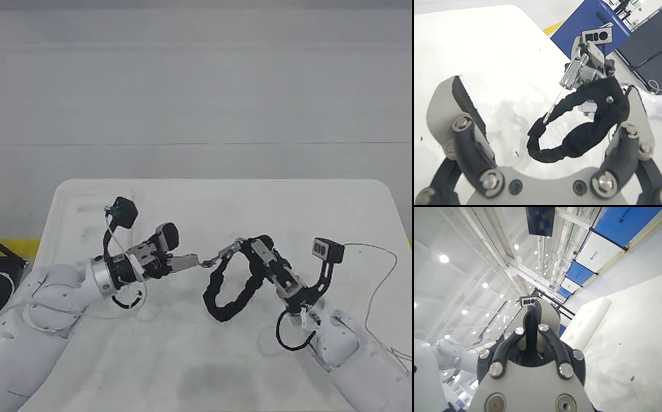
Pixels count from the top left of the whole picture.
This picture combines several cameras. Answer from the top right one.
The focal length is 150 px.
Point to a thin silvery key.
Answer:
[554, 104]

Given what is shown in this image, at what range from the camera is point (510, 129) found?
351mm

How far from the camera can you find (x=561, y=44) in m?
1.15

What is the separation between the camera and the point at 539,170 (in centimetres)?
34.8

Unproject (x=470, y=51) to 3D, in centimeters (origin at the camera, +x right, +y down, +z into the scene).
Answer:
(-17.4, -13.0, 38.3)

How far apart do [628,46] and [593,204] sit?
4434 mm

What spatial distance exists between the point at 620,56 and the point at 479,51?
4258 mm

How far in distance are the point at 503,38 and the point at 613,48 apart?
85.6 centimetres

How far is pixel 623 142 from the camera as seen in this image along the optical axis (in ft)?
0.26

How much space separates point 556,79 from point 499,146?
0.32 metres

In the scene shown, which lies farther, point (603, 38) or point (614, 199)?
point (603, 38)

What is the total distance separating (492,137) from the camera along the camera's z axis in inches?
12.56

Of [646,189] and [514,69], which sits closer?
[646,189]

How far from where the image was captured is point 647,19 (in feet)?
10.01

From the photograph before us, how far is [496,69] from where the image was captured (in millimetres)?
405

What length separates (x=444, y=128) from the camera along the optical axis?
87 mm

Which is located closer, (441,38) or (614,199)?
(614,199)

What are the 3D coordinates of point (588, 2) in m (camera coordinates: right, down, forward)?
(0.349, -0.688, 0.929)
